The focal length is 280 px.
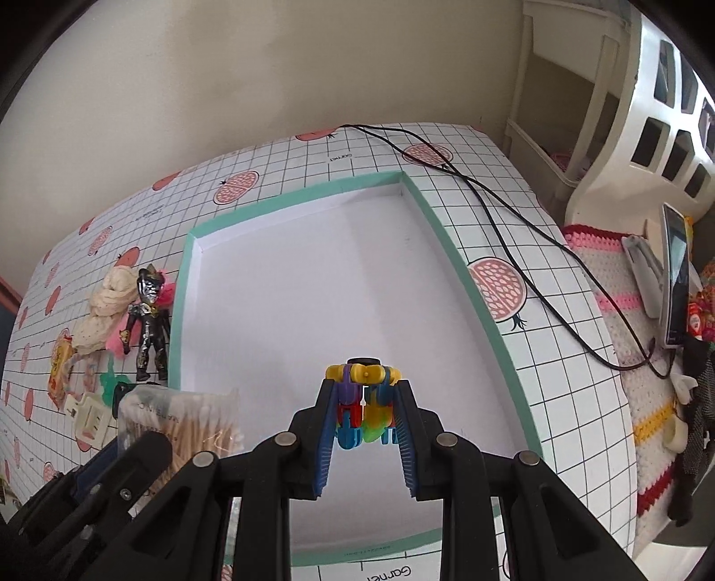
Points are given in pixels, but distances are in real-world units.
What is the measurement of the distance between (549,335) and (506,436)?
9.3 cm

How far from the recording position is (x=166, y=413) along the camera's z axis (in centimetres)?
10.2

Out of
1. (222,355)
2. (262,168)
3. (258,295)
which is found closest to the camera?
(222,355)

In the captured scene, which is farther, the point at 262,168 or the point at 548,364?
the point at 262,168

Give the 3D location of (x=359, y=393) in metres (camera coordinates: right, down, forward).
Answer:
(-0.001, 0.035, 0.122)

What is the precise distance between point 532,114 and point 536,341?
0.464 metres

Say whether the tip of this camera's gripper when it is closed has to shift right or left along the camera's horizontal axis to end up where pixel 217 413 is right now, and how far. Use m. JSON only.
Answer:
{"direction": "left", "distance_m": 0.072}

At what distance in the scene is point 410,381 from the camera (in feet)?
0.601

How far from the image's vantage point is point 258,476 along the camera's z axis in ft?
0.200

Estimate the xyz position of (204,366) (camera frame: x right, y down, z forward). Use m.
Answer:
(-0.130, 0.042, 0.198)

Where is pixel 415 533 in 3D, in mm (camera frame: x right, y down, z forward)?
(34, 141, 135)

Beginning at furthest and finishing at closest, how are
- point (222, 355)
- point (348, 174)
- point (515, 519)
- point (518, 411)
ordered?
point (348, 174), point (222, 355), point (518, 411), point (515, 519)

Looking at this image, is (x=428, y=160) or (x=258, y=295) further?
(x=428, y=160)

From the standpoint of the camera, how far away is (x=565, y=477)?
137 millimetres

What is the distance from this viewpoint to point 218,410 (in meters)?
0.116

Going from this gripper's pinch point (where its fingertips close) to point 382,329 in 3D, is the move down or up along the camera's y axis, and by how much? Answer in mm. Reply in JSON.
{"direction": "up", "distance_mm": 26}

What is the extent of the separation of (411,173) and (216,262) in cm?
24.3

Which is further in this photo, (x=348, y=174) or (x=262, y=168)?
(x=262, y=168)

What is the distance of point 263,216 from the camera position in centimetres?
25.5

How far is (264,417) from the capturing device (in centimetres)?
17.7

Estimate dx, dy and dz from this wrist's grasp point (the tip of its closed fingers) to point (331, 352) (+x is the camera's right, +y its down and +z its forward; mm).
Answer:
(-23, -10, 68)

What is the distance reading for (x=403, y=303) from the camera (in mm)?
211

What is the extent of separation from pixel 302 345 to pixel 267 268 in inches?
3.36

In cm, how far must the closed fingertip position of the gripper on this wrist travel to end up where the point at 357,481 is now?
7.4

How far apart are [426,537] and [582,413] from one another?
0.505ft

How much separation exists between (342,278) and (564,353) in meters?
0.199

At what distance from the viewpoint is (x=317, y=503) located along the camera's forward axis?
5.85 inches
